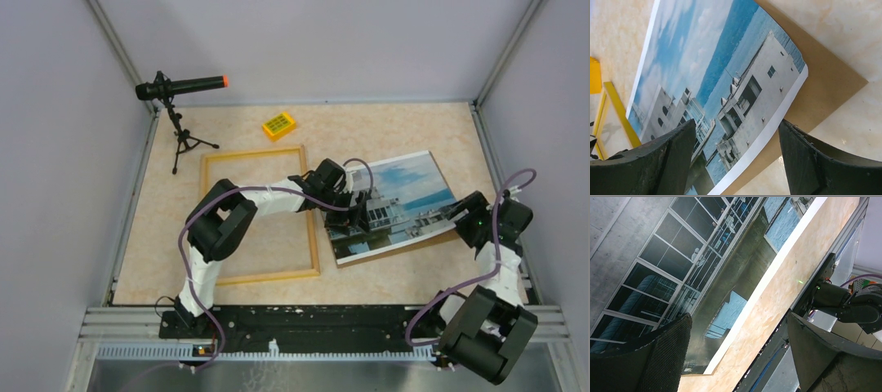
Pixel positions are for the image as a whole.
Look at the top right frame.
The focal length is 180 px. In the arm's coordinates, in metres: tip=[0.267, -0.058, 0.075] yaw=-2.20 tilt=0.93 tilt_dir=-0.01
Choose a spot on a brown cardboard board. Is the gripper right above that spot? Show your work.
Brown cardboard board: pixel (829, 81)
Where the gripper would land: (770, 110)
Offset right in the picture ~ 0.056 m
Offset up in the picture ~ 0.035 m
Picture right, in the arm's axes = (cos(yaw), sin(yaw)) = (cos(-2.20), sin(-2.20)) = (-0.589, -0.808)
Picture up, in the arm's axes = (-sin(yaw), cos(yaw)) = (0.808, -0.589)
Move = offset right * picture right + offset up * picture up = 0.056 * (-0.589, -0.808) + 0.035 * (0.808, -0.589) = (-0.005, -0.066) m
Goal = tip + move = (0.267, -0.058) + (-0.005, -0.066) = (0.262, -0.124) m
Distance to move = sqrt((-0.005)**2 + (-0.066)**2) = 0.066 m
Lined up (within 0.02 m)? 0.066 >= 0.02, so no
